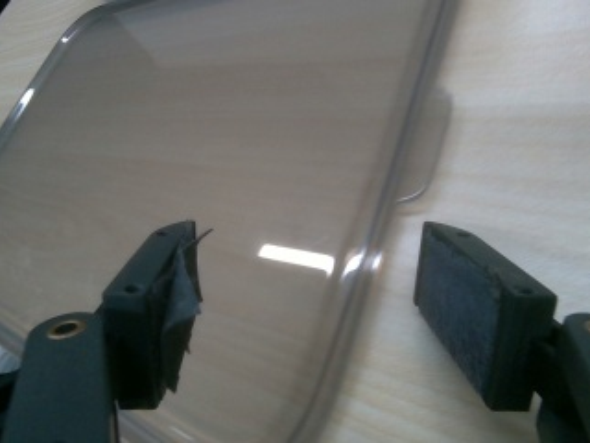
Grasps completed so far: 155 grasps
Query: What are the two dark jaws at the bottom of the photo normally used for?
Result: Gripping and holding objects
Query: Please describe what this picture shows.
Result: A transparent, shallow plastic piece with rounded corners and a small tab lies on a light wood-grain surface, with one dark gripper jaw on each side of its right edge.
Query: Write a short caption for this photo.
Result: A robot gripper's dark jaws are open over the edge of a clear plastic piece on a pale wooden surface.
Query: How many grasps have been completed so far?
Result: 155 grasps
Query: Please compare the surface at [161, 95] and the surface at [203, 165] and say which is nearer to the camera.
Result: The surface at [203, 165]
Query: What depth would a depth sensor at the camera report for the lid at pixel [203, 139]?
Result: 19 cm
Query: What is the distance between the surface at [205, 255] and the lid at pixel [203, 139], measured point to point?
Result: 6 cm
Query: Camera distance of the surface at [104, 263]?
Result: 19 cm
